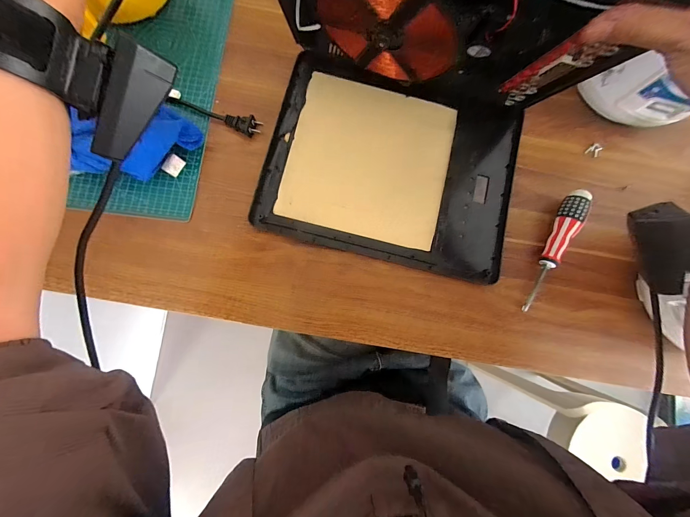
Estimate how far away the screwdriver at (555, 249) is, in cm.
39.7
